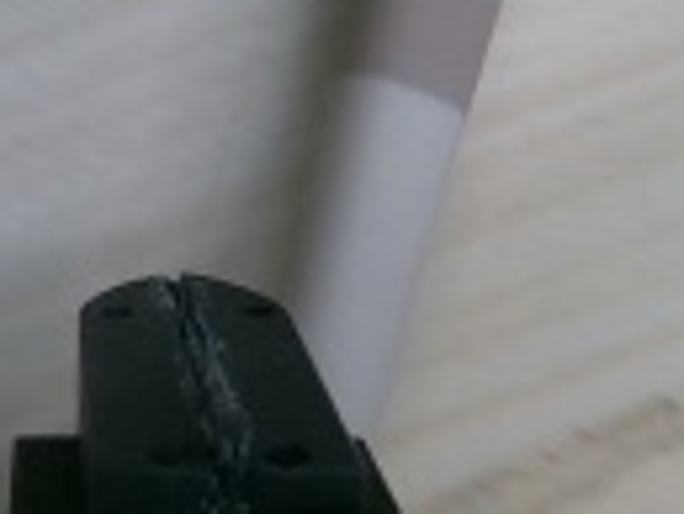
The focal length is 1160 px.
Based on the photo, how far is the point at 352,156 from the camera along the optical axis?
0.450 feet

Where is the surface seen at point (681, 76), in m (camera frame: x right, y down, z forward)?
(0.039, -0.021, 0.150)

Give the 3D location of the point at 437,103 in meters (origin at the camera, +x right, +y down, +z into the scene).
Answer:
(0.010, -0.018, 0.140)

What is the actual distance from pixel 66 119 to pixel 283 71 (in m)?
0.026

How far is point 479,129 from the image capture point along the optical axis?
0.143 m

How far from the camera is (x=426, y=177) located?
5.47 inches

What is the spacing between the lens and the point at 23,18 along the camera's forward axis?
0.134 m

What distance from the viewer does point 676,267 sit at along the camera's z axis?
0.145m

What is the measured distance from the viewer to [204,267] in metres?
0.134

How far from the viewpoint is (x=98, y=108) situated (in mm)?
134

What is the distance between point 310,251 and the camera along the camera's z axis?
0.445 ft

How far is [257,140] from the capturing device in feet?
0.451

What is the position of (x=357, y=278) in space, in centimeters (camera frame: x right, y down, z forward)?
(0.1, 0.2, 13.5)

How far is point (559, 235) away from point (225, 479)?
0.240ft
